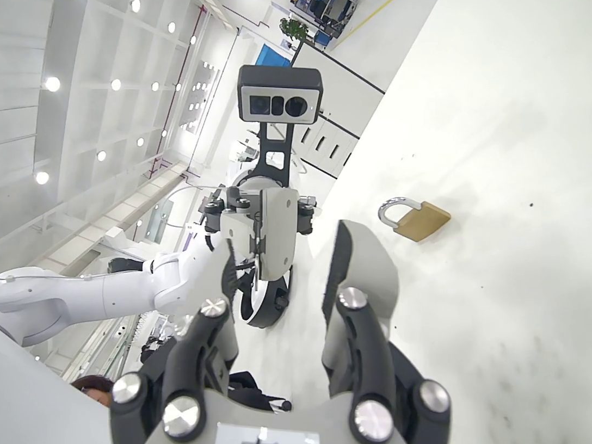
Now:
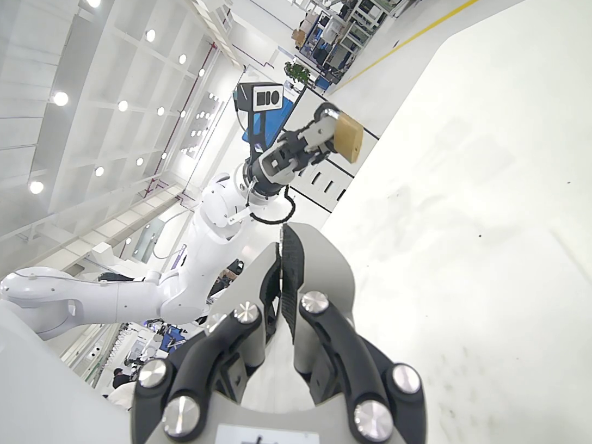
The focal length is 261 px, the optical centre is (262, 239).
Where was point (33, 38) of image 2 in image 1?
[15, 23]
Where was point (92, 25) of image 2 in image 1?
[74, 1]
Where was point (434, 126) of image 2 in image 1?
[454, 65]
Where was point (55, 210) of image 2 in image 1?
[64, 198]
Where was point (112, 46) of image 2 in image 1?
[98, 21]
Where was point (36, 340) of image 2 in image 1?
[16, 350]
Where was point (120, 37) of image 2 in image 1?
[104, 11]
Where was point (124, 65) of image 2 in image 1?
[113, 40]
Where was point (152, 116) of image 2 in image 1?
[147, 93]
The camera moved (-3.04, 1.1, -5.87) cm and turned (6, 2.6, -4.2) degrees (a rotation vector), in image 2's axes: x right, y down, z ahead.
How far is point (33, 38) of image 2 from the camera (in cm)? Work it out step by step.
Match in image 1: (15, 23)
Lens distortion: too large to triangulate
Depth ≈ 234.3 cm
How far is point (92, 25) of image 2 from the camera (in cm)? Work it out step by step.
Match in image 1: (74, 1)
Lens distortion: too large to triangulate
Depth ≈ 290.7 cm
